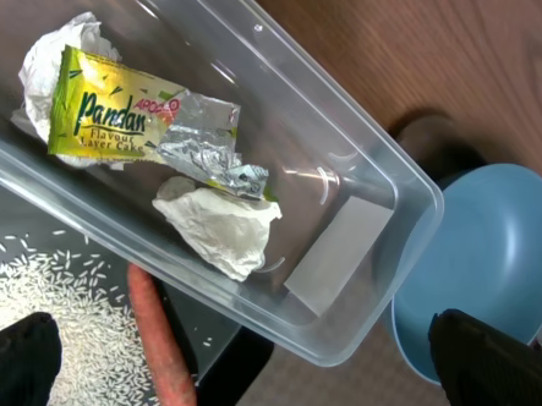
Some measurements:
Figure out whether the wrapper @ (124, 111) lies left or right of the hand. left
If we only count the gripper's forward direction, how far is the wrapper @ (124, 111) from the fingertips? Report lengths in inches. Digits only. 6.0
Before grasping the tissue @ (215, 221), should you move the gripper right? no
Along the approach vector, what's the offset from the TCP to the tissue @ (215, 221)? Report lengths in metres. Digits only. 0.156
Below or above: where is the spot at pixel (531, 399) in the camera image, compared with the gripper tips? below
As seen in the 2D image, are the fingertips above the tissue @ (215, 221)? no
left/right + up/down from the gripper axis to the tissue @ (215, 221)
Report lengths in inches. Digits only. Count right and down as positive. [-0.7, 2.4]
